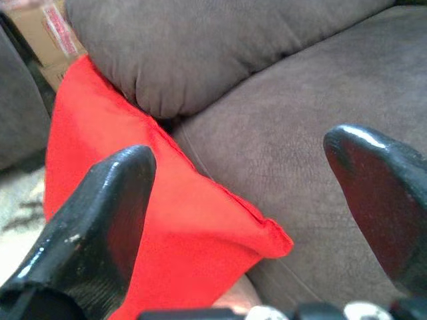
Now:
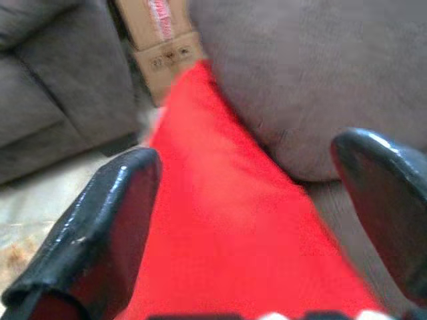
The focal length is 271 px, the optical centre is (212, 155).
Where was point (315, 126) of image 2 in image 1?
[153, 76]
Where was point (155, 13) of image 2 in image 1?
[54, 32]
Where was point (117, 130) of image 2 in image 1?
[34, 144]
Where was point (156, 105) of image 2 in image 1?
hidden
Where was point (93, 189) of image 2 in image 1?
on the gripper
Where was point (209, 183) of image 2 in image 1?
[89, 122]
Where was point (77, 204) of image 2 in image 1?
on the gripper
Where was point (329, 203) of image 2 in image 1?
[183, 131]
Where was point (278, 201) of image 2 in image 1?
[133, 122]
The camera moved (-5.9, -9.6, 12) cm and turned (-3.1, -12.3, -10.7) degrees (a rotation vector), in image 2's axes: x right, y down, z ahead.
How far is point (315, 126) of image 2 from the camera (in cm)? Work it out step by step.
Same point in image 1: (153, 76)
Lens distortion: small
With the camera's turn undone = (153, 76) rotated by (3.1, 12.3, 10.7) degrees = (228, 57)
Shift in x = 228 − 315 = -87 px
Pixels from centre = 228 − 212 = 16 px
Depth = (focal length × move right − pixels from centre × move ahead) / shift = (271 × (-5.9) − 16 × 12) / (-87) = (-1598.9 − 192) / (-87) = -1790.9 / (-87) = 20.6 cm
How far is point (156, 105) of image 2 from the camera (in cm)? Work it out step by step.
Same point in image 1: hidden, so can't triangulate
Depth by eye ≈ 105.9 cm
